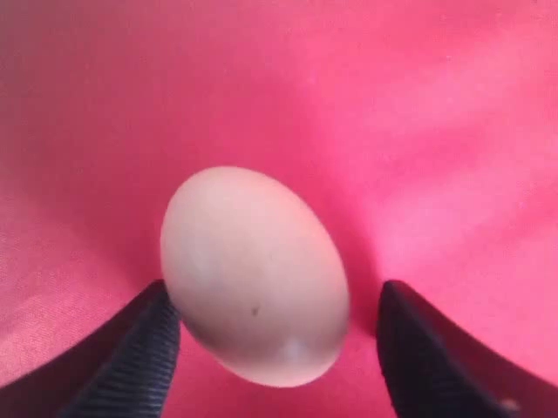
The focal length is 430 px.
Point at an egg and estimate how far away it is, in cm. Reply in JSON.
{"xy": [253, 266], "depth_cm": 10.0}
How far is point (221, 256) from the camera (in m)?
0.10
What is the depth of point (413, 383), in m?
0.10
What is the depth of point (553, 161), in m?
0.13
